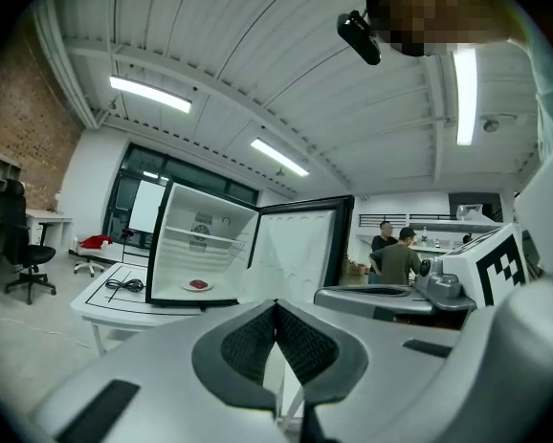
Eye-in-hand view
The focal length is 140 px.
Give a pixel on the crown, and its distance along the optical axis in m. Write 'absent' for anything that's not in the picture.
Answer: absent
Where in the image do you see a plate, and how far from the camera (in m)? Write 'absent' for anything that's not in the picture.
Answer: column 187, row 286, 0.5 m
Which sits closer to the camera, the spot at column 187, row 143 or the spot at column 285, row 193, in this frame?
Answer: The spot at column 187, row 143.
What's the camera's distance to the spot at column 293, row 192? No need to be exact.
Answer: 4.4 m.
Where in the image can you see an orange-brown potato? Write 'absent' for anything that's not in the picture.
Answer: absent
